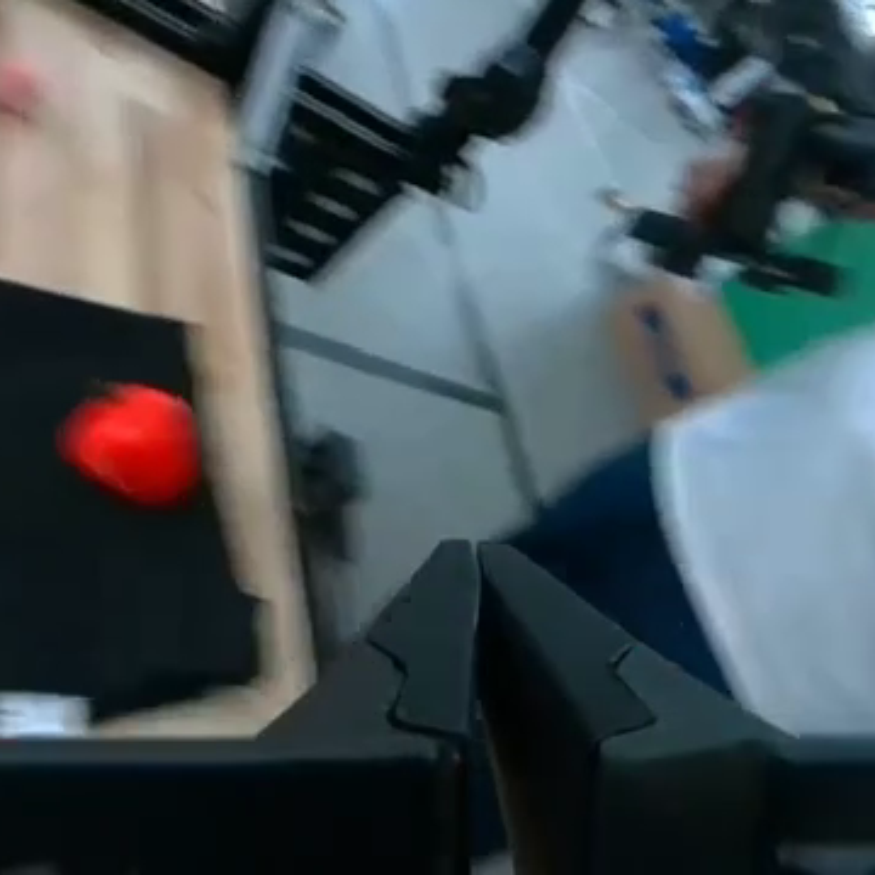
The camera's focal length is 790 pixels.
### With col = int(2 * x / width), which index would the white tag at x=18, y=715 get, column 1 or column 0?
column 0

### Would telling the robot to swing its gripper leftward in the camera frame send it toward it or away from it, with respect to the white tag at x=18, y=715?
toward it

